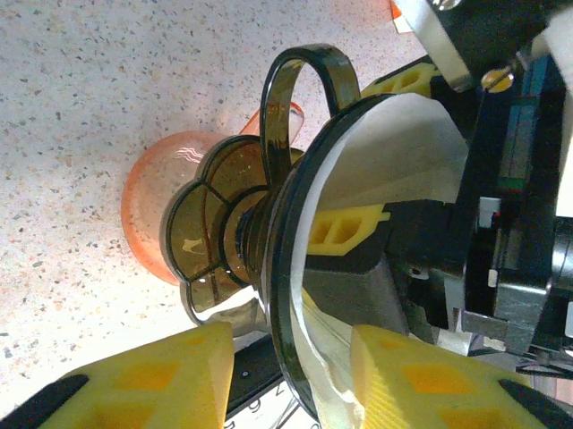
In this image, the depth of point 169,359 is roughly 2.7 in.
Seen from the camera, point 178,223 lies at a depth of 5.7 in.
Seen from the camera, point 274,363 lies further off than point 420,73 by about 4.5 in.
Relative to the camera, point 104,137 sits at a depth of 8.1 in.
